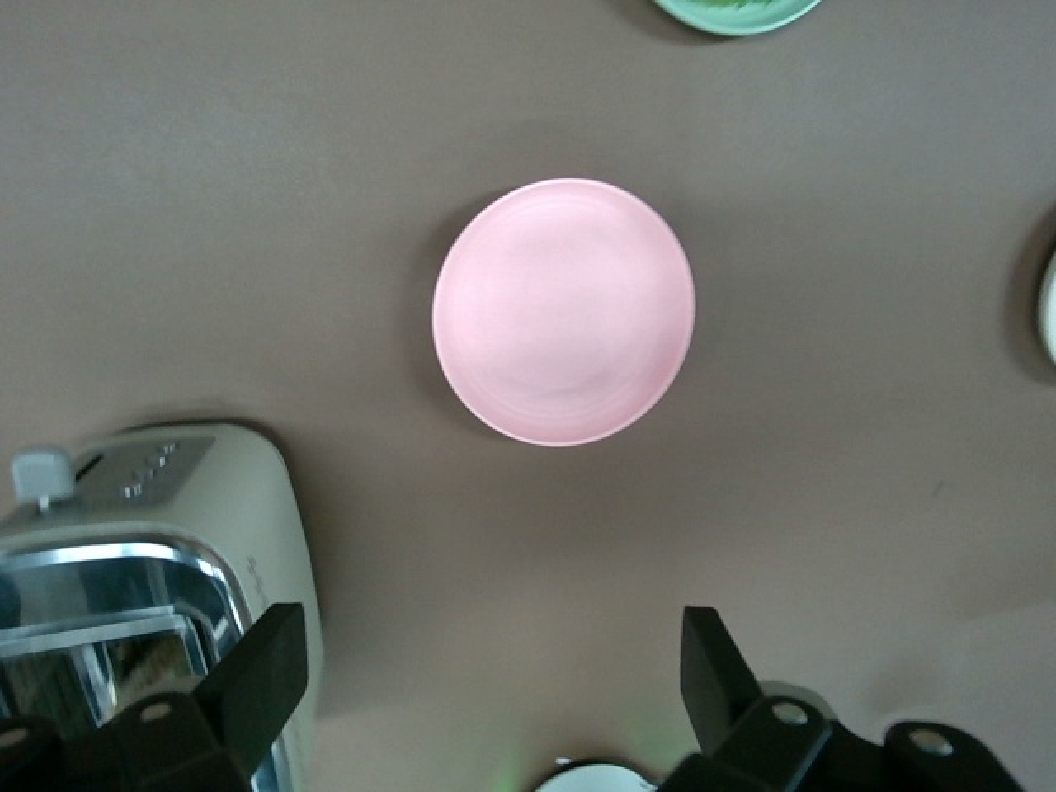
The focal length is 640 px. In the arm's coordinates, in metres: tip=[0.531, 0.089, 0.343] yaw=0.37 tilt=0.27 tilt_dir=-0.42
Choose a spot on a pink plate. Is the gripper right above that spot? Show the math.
Pink plate: pixel (563, 301)
Going straight down, the gripper lands at: (432, 363)
Gap right in the picture ~ 0.102 m
Gap up in the picture ~ 0.044 m
Picture right, in the arm's axes = (cos(yaw), sin(yaw)) = (cos(0.37), sin(0.37)) = (0.932, 0.362)
Picture up, in the arm's axes = (-sin(yaw), cos(yaw)) = (-0.362, 0.932)
Move = gap right * picture right + gap up * picture up = 0.102 * (0.932, 0.362) + 0.044 * (-0.362, 0.932) = (0.079, 0.078) m
Goal = tip + move = (0.531, 0.089) + (0.079, 0.078) = (0.610, 0.167) m
Distance to move = sqrt(0.079**2 + 0.078**2) = 0.111 m
Lined up (within 0.02 m)? 0.111 >= 0.02, so no
